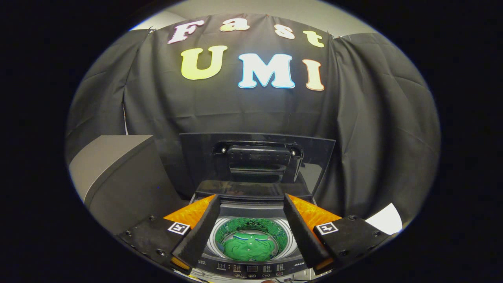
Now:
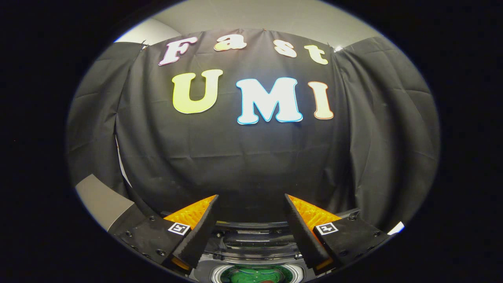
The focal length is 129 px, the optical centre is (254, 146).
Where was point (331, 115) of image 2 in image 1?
[321, 88]
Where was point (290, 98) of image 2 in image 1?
[285, 70]
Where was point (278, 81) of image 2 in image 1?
[275, 56]
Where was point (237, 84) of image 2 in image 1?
[239, 57]
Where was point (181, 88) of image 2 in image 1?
[189, 60]
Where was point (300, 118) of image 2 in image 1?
[292, 86]
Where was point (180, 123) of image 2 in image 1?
[187, 88]
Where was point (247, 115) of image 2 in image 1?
[247, 81]
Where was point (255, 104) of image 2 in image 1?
[254, 72]
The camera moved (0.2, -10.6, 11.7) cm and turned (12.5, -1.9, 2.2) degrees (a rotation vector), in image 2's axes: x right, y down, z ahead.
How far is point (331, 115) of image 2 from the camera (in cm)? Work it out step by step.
In image 1: (321, 88)
Lens distortion: too large to triangulate
Estimated depth: about 68.9 cm
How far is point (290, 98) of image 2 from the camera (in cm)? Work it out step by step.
In image 1: (285, 70)
Lens distortion: too large to triangulate
Estimated depth: about 65.4 cm
